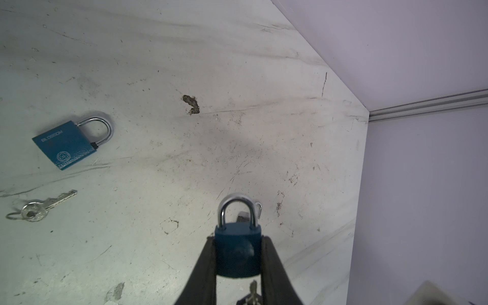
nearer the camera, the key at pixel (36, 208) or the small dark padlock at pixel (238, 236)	the small dark padlock
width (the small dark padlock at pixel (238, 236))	2.3 cm
